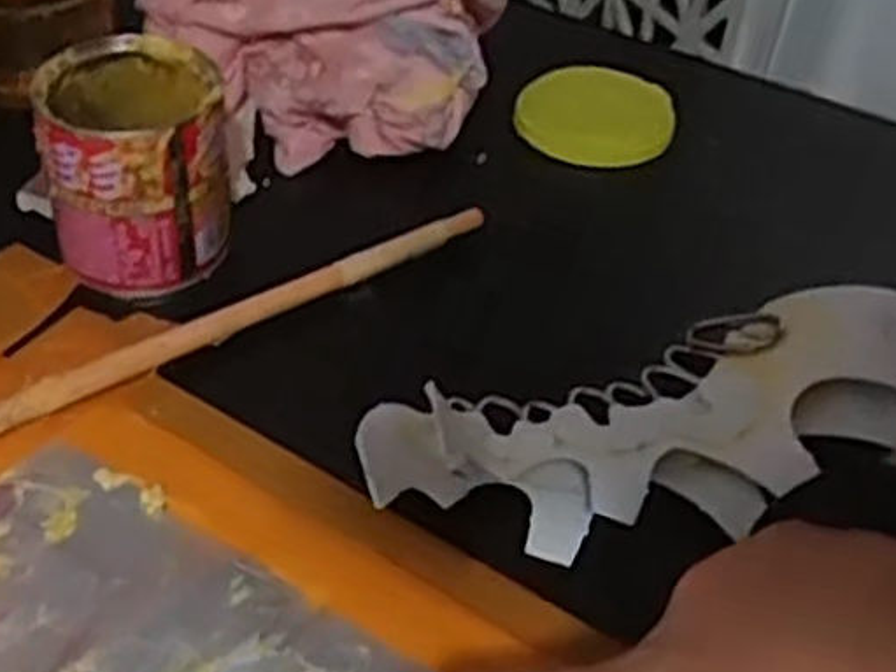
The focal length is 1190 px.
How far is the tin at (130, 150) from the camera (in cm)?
42.6
